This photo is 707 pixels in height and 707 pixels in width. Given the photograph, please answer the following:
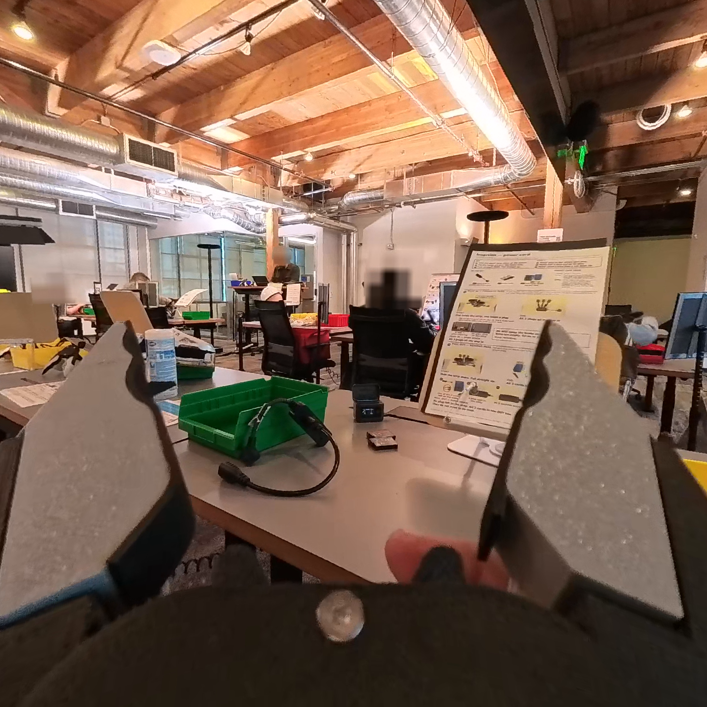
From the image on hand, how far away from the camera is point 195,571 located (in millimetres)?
1577

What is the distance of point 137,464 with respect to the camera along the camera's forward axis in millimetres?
73

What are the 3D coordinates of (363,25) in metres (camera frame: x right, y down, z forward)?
(0.082, -2.865, 3.377)

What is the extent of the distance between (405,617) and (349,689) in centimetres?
1.0

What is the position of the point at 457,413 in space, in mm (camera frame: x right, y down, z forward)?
(205, 118, 797)

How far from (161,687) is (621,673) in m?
0.052

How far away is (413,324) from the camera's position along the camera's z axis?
2.749 metres

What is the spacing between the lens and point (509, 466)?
0.076 meters

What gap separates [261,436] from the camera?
826 mm

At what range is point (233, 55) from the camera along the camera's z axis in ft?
12.497

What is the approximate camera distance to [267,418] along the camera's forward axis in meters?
0.828

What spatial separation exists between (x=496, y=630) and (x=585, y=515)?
1.13 inches

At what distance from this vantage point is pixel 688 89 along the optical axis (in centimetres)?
416.5

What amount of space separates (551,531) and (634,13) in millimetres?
4999

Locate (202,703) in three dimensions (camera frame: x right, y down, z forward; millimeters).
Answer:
(-16, 38, 43)

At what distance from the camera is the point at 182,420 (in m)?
0.869
